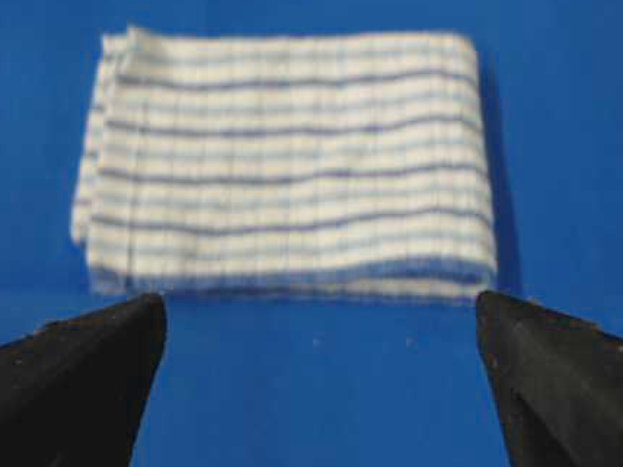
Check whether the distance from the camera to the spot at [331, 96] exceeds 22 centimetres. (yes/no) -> Yes.
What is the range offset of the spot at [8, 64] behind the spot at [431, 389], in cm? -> 8 centimetres.
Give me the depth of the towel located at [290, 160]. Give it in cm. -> 41 centimetres.
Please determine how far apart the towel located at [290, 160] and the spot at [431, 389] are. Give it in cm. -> 12 centimetres.
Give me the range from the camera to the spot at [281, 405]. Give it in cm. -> 37 centimetres.
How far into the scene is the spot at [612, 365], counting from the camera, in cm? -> 11 centimetres.
